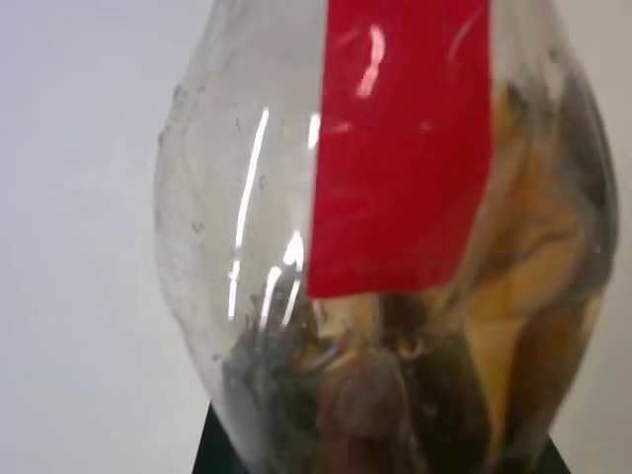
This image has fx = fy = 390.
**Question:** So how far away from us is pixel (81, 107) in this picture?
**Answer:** I'd say 0.264 m.

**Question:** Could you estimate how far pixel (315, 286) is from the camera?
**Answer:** I'd say 0.145 m.

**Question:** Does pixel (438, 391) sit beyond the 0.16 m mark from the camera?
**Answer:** no

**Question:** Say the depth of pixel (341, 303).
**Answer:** Approximately 0.119 m.

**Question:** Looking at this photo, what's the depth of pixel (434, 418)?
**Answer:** 0.062 m from the camera.

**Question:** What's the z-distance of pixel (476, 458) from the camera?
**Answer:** Roughly 0.055 m.

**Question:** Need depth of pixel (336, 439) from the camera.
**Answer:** Maybe 0.060 m.

